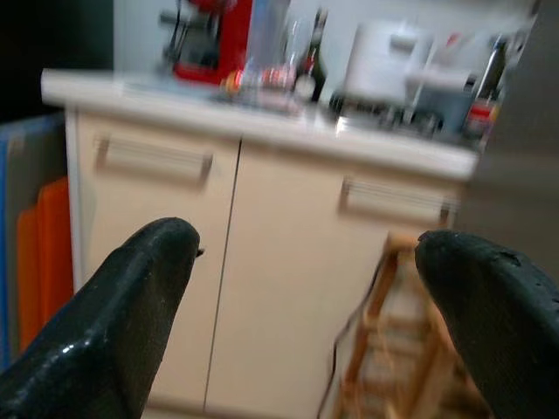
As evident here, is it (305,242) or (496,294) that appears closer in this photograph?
(496,294)

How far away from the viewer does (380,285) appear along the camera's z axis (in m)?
0.651

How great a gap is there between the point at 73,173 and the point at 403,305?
64.1cm

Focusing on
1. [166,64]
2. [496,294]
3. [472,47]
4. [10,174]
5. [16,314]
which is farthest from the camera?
[166,64]

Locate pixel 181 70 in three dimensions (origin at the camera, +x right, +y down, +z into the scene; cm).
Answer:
(-24.8, -34.8, 89.1)

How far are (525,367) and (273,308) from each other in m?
0.660

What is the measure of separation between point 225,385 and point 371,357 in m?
0.337

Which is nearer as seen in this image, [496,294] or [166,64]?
[496,294]

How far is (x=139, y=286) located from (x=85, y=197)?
2.128ft

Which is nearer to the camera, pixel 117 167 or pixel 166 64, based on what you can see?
pixel 117 167

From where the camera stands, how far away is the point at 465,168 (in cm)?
56.2

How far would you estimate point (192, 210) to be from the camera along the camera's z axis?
62.9 centimetres

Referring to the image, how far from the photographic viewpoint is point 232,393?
0.811 metres

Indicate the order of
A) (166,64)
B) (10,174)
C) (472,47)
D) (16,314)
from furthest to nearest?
1. (166,64)
2. (472,47)
3. (16,314)
4. (10,174)

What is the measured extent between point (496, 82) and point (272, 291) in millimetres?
761

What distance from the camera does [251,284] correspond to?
679mm

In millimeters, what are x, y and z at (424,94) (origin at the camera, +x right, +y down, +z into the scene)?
(352, -270, 842)

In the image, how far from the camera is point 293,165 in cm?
58.5

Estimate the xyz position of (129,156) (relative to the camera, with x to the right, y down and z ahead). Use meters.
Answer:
(-0.252, -0.085, 0.594)

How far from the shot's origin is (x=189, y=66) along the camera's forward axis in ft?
2.974

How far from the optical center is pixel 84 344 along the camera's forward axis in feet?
0.180

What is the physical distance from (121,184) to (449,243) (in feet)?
2.024

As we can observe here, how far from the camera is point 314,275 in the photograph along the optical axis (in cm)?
66.2
